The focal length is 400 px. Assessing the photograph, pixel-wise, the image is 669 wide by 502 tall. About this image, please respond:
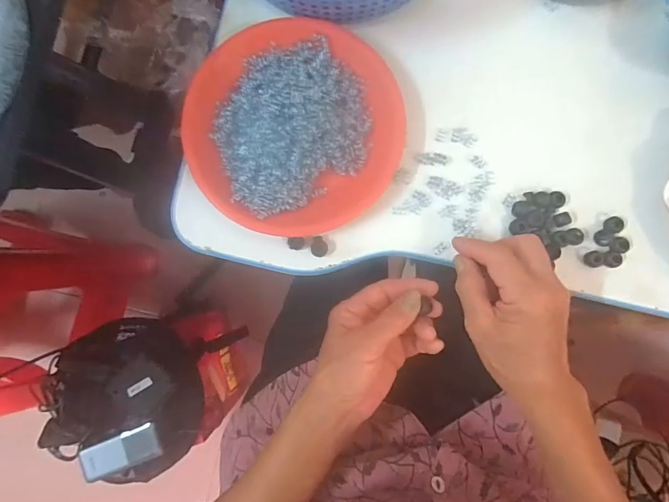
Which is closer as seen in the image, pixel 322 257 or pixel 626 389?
pixel 322 257

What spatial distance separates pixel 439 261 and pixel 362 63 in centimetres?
19.7

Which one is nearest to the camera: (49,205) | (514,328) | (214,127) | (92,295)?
(514,328)

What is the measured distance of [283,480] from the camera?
317mm

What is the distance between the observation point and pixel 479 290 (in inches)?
12.78

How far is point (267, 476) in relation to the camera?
32.1 centimetres

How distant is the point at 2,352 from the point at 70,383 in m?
0.560

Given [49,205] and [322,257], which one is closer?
[322,257]

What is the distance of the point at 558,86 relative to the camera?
0.393 metres

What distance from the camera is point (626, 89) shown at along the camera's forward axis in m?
0.384

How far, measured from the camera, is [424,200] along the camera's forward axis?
0.380 metres

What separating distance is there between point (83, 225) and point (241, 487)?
100.0cm

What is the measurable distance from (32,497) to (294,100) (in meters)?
1.377

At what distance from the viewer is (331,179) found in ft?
1.246

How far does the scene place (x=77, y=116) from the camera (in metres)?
0.751

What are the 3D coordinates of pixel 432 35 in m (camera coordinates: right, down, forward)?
(0.094, -0.206, 0.383)

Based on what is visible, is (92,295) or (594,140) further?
(92,295)

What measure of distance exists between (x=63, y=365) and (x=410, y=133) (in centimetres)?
66.0

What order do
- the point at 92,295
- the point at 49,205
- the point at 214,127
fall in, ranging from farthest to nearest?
the point at 49,205
the point at 92,295
the point at 214,127

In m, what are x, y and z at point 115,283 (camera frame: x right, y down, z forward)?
(-0.490, 0.073, 0.909)

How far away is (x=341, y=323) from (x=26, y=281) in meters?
1.055

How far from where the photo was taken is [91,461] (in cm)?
62.9

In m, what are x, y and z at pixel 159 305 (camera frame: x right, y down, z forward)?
(-0.435, 0.136, 1.009)
